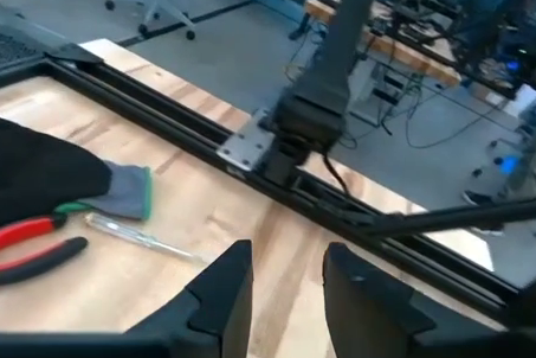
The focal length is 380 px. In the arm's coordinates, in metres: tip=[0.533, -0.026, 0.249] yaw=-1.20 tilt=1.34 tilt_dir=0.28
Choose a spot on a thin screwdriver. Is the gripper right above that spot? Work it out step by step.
Thin screwdriver: pixel (144, 237)
Where the gripper would land: below the picture
Gap right in the picture ≈ -0.053 m
Gap up in the picture ≈ 0.222 m
Picture right, in the arm's axes = (cos(yaw), sin(yaw)) = (cos(-1.20), sin(-1.20)) = (0.362, -0.932)
Picture up, in the arm's axes = (-sin(yaw), cos(yaw)) = (0.932, 0.362)
Move = gap right × picture right + gap up × picture up = -0.053 × (0.362, -0.932) + 0.222 × (0.932, 0.362) = (0.188, 0.130) m
Goal = tip + move = (0.533, -0.026) + (0.188, 0.130) = (0.721, 0.104) m
Distance to move = √(0.188² + 0.130²) = 0.229 m
Lined up (within 0.02 m)? 0.229 ≥ 0.02, so no
